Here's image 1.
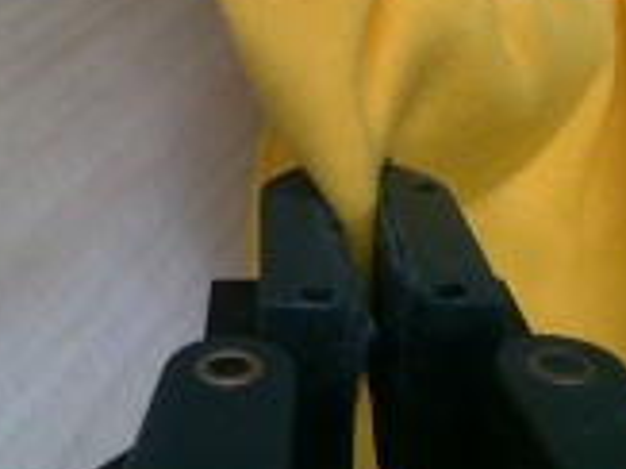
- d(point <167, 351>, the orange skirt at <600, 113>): 2.9 inches
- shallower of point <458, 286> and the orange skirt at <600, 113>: point <458, 286>
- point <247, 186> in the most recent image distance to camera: 5.3 inches
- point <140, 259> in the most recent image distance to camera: 5.0 inches
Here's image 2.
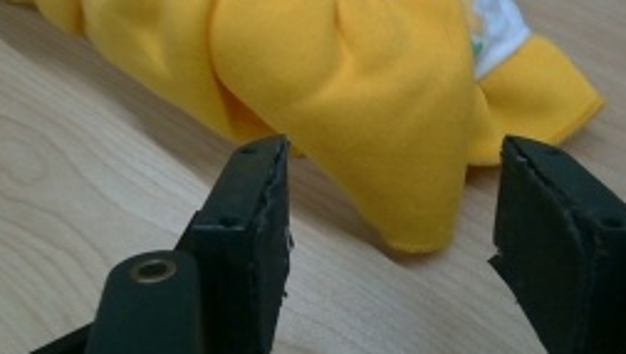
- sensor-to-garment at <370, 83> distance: 5.3 inches
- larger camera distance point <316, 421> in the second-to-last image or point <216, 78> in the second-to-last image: point <216, 78> in the second-to-last image
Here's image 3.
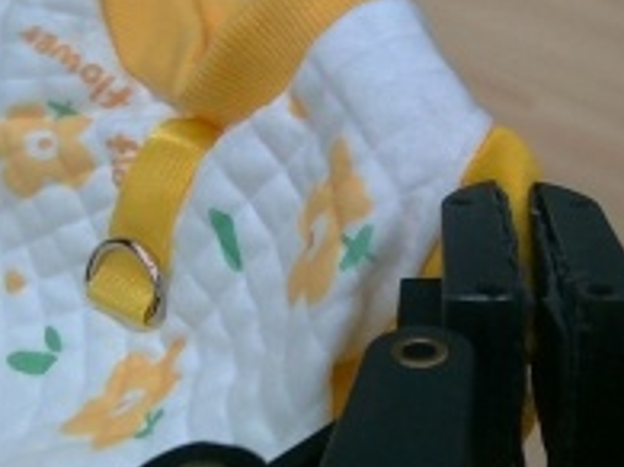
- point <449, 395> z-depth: 2.4 inches
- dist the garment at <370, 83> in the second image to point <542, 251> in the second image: 2.7 inches
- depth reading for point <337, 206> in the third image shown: 4.8 inches
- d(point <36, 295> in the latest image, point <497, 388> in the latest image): 5.8 inches
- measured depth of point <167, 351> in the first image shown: 4.9 inches
